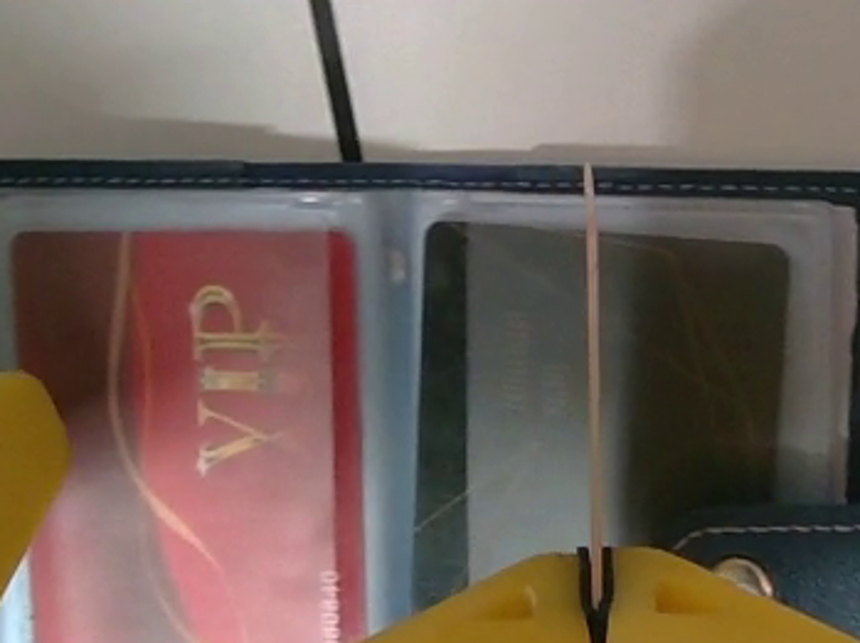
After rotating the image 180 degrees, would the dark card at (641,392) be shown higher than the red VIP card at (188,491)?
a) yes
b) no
b

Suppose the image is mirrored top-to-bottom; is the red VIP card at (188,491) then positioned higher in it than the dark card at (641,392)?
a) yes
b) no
a

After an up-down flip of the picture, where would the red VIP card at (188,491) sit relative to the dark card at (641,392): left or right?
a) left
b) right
a

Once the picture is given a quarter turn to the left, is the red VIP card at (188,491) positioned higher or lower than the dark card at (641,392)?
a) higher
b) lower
b

